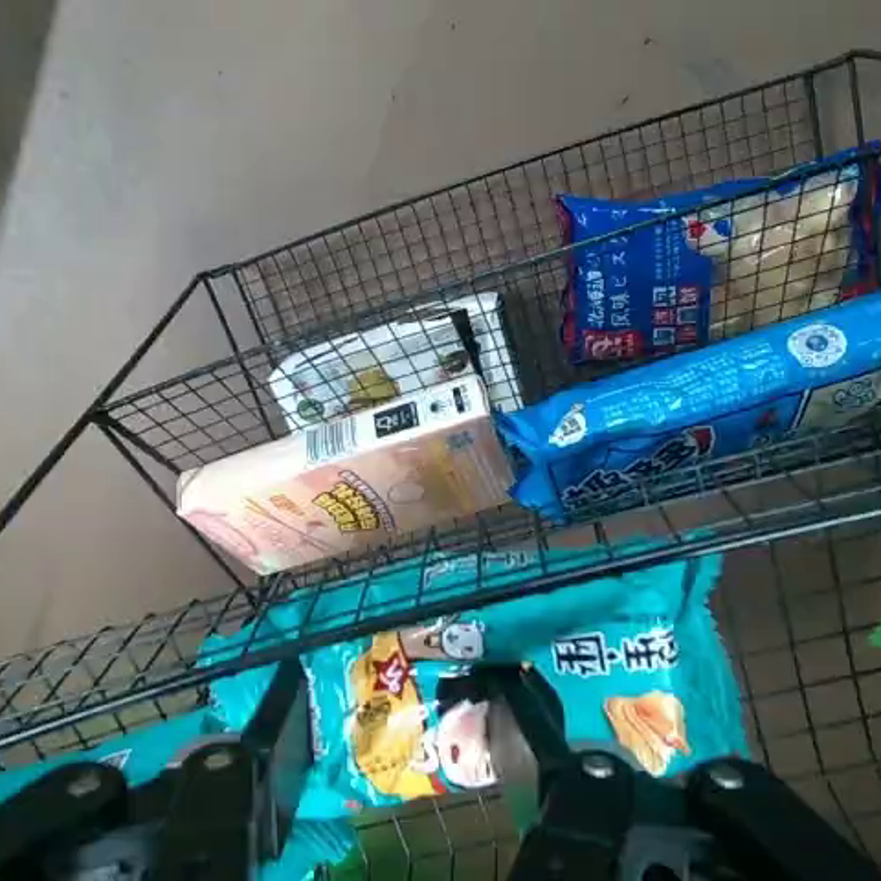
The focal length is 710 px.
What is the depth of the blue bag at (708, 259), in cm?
41.2
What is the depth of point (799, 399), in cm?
29.6
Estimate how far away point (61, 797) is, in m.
0.097
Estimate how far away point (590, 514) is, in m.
0.336
